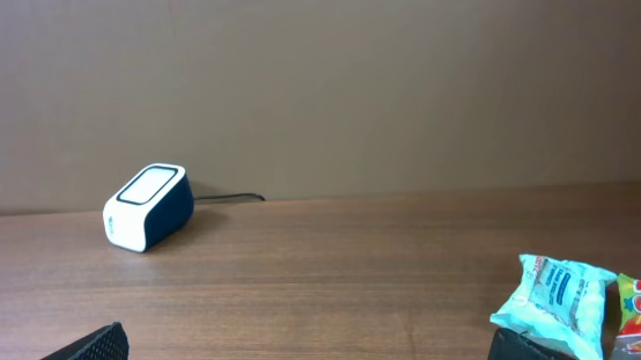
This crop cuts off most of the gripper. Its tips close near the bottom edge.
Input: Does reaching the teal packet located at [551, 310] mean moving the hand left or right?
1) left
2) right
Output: 2
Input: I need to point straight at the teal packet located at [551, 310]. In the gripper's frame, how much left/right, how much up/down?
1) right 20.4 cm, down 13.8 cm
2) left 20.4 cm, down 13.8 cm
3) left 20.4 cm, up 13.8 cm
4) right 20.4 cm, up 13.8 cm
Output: 1
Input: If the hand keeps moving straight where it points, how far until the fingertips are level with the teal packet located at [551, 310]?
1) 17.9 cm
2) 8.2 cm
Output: 1
